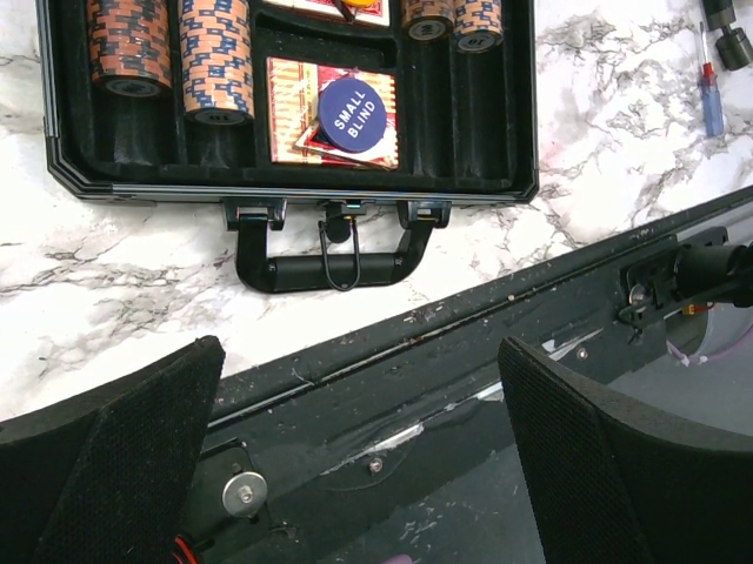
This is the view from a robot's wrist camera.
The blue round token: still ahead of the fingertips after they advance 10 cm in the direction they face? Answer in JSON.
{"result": true}
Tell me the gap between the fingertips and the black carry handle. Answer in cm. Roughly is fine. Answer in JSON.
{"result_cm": 16}
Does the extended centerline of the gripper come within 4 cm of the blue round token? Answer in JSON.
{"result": true}
